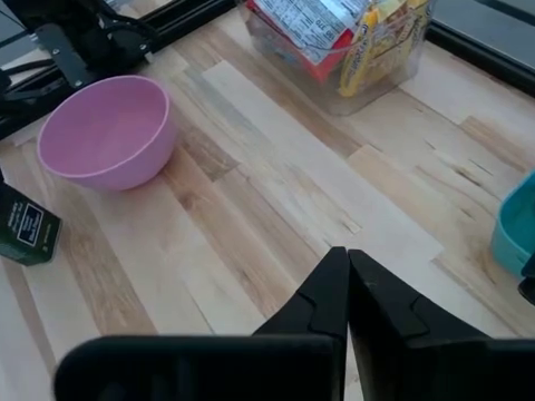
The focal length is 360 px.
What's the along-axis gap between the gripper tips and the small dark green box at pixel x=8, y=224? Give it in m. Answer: 0.228
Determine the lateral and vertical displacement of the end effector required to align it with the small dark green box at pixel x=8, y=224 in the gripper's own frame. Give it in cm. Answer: 31.4 to the left, then 8.9 down
